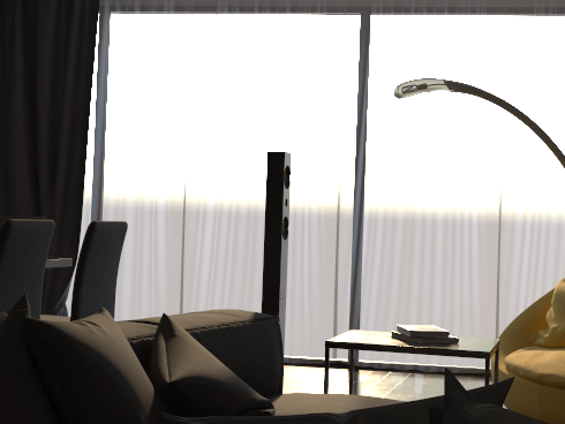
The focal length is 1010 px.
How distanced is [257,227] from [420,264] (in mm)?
1153

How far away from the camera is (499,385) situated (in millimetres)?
1356

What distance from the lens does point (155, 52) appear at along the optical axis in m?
7.27

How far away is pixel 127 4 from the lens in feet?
23.8

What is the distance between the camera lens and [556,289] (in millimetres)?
5134

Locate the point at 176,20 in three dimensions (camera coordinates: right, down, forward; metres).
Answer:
(-0.75, -1.36, 7.22)

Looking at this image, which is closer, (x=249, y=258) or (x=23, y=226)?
(x=23, y=226)

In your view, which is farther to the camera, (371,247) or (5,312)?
(371,247)

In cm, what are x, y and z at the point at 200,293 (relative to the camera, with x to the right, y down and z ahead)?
(-57, 57, 712)

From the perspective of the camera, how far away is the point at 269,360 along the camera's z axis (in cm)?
349

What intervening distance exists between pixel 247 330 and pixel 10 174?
14.0 ft

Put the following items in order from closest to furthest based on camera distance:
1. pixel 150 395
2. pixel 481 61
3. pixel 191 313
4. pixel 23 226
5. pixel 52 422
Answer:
pixel 52 422 < pixel 150 395 < pixel 191 313 < pixel 23 226 < pixel 481 61

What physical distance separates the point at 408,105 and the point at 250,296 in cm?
171

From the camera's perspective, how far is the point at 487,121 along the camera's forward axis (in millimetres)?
6791

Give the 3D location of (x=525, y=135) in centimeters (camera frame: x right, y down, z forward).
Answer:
(163, -51, 674)

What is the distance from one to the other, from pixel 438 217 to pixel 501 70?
1.07 m

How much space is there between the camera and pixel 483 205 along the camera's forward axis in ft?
22.3

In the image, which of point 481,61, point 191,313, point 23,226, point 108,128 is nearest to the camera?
point 191,313

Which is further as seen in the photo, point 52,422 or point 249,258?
point 249,258

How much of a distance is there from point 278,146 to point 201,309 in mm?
1262

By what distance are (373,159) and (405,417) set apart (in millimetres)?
5674

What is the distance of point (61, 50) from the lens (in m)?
7.24

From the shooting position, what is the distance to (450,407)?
4.10 feet
